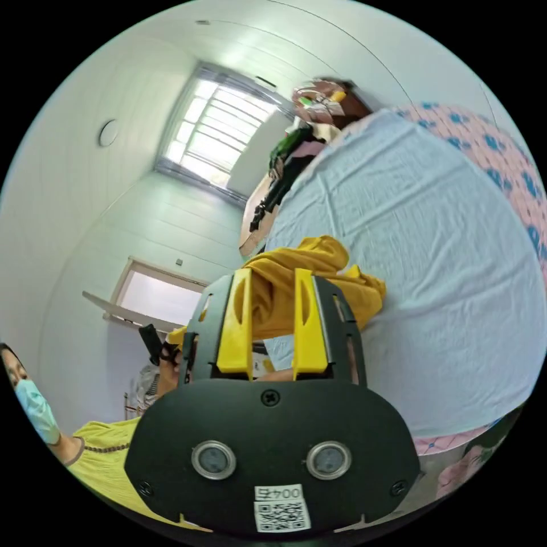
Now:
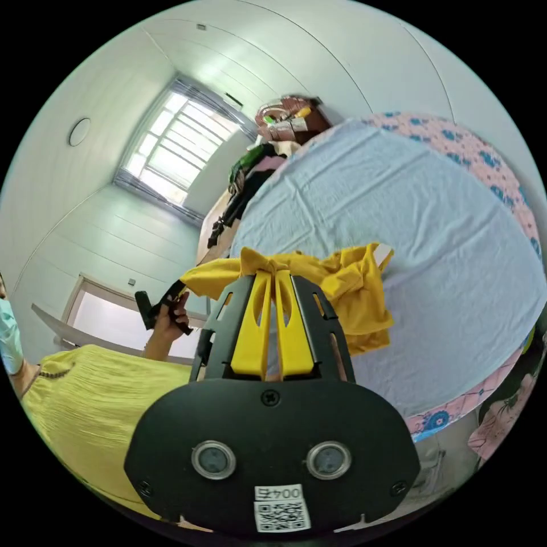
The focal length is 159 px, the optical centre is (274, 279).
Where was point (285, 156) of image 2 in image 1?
[323, 142]
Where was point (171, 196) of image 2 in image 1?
[214, 179]
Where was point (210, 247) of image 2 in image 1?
[252, 231]
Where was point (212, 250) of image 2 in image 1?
[254, 234]
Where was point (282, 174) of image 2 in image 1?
[315, 171]
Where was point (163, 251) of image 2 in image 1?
[208, 232]
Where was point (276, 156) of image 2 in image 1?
[314, 141]
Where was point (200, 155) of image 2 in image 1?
[239, 137]
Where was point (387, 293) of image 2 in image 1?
[381, 325]
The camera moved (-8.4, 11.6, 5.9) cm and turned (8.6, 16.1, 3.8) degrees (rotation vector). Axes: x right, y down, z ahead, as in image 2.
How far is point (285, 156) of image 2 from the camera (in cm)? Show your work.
Match in image 1: (323, 142)
Lens distortion: too large to triangulate
Estimated depth ≈ 139.8 cm
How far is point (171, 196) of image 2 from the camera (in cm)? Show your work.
Match in image 1: (214, 179)
Lens distortion: too large to triangulate
Estimated depth ≈ 295.3 cm
